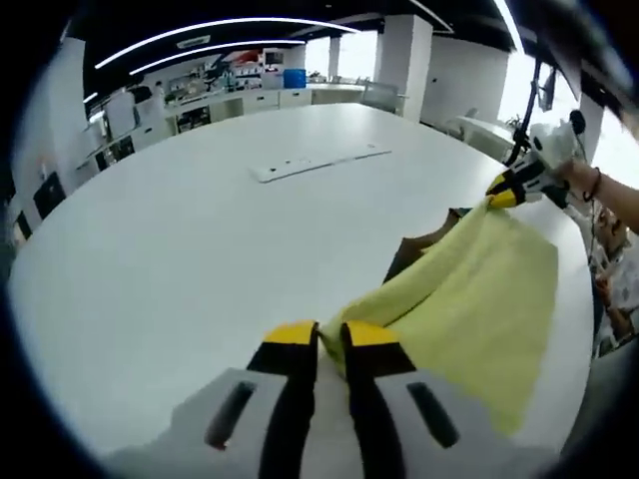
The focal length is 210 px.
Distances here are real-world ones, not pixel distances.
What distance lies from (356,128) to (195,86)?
5793mm

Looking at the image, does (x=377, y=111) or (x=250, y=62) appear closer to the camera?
(x=377, y=111)

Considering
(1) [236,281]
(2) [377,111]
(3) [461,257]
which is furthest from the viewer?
(2) [377,111]

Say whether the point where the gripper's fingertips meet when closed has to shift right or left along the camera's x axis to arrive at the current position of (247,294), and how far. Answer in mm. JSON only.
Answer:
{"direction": "left", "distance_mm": 67}

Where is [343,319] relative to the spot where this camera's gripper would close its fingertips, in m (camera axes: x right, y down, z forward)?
(0.012, 0.001, -0.003)

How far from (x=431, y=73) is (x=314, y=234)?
5.596 m

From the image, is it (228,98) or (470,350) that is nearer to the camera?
(470,350)

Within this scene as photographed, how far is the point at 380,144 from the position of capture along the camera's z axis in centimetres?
46.5

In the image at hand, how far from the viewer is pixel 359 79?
13.932 ft

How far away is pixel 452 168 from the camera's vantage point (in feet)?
1.328

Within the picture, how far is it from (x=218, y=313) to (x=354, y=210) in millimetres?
192

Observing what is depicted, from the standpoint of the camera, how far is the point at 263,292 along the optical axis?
169mm

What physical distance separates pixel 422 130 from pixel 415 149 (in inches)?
11.58

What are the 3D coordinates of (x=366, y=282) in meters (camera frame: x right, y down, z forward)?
(0.034, 0.042, 0.181)

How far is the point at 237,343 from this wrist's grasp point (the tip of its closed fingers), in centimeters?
7.4

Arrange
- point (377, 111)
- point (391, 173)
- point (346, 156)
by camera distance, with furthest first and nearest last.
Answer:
point (377, 111), point (346, 156), point (391, 173)

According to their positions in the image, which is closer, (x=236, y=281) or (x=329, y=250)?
(x=236, y=281)

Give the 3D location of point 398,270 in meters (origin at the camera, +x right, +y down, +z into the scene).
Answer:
(0.065, 0.034, 0.187)

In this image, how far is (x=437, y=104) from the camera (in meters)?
3.794

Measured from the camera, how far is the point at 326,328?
0.118 meters

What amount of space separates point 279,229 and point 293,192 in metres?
0.077

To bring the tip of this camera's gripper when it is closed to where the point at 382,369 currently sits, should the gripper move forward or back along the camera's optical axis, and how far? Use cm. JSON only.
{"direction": "back", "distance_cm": 5.6}

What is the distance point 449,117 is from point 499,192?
5018 mm

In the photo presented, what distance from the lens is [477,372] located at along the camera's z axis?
0.363ft

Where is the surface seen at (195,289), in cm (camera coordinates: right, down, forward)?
(-12.4, 5.1, 16.3)

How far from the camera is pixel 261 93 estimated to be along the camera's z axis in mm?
1736

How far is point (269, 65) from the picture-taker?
11.913 feet
